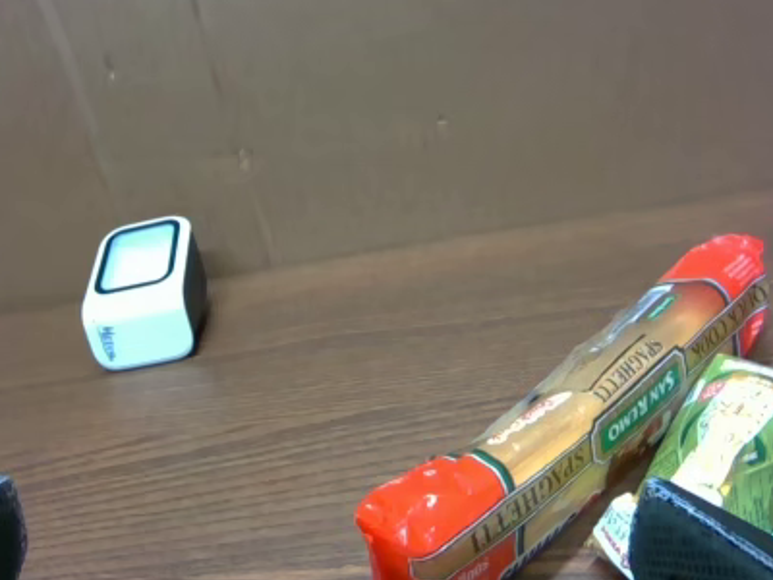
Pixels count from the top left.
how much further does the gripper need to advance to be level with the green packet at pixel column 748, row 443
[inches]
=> 5.1
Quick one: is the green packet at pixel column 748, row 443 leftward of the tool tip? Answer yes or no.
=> no
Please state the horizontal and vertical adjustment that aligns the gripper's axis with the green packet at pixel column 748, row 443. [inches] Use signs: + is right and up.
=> 6.7, -3.6
